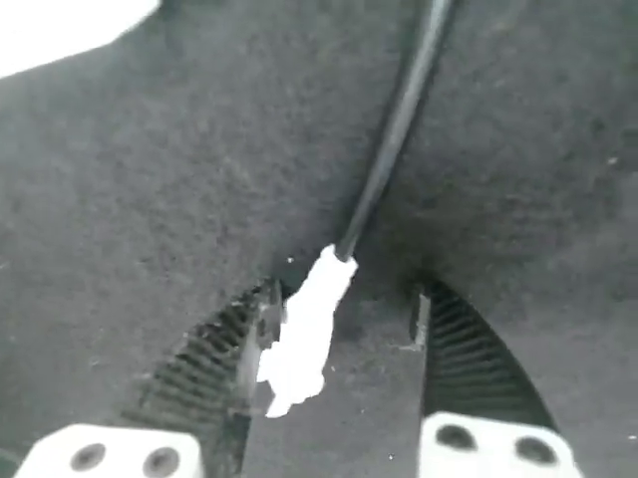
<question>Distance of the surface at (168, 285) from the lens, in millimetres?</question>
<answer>Approximately 123 millimetres.</answer>
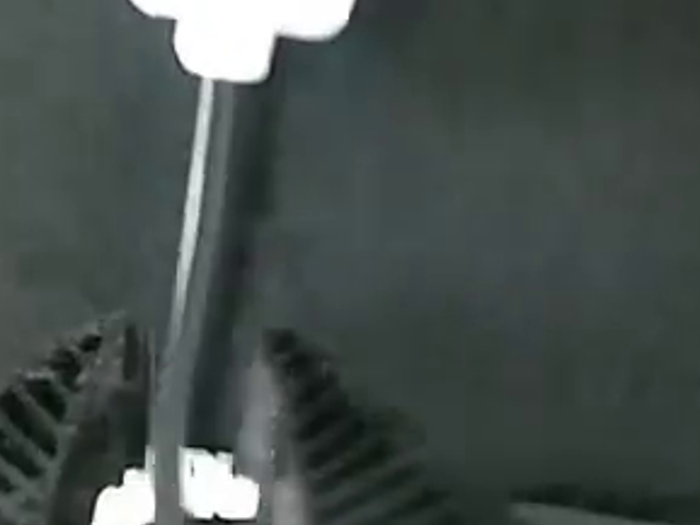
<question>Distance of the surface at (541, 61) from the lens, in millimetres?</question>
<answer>Approximately 156 millimetres.</answer>
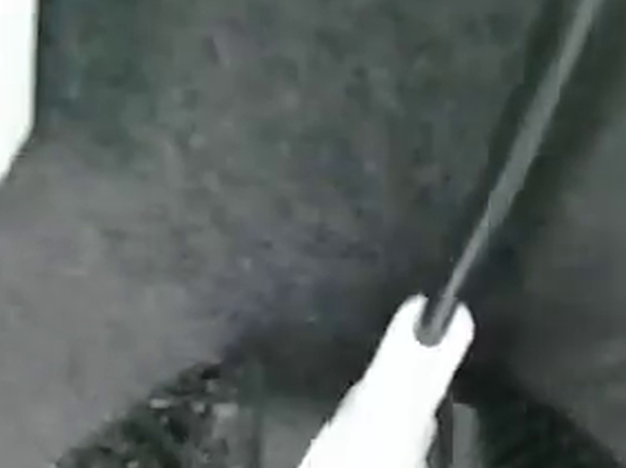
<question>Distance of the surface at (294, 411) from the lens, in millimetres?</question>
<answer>Approximately 139 millimetres.</answer>
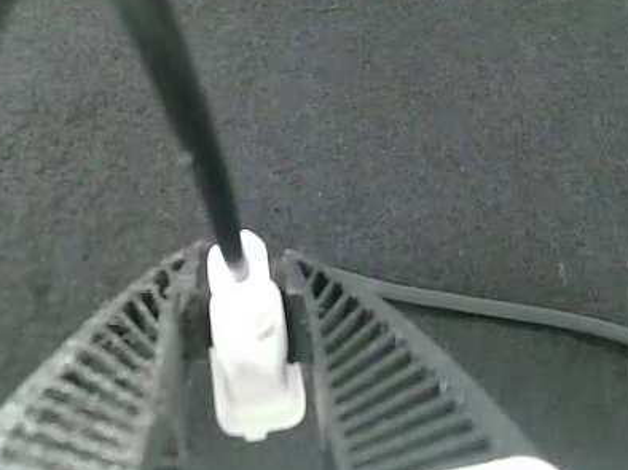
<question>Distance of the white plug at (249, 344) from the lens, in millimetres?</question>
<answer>Approximately 121 millimetres.</answer>
